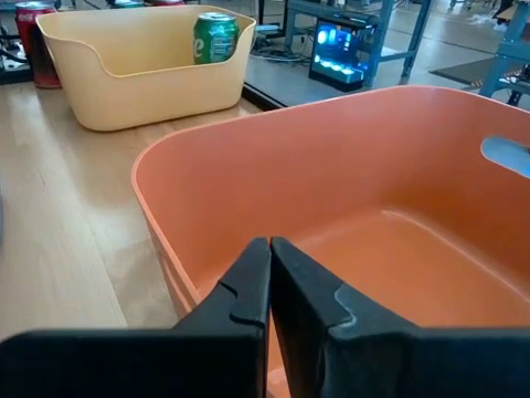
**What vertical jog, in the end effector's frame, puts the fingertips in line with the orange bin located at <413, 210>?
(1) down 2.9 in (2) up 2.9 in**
1

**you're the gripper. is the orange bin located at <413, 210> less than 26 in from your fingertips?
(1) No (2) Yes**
2

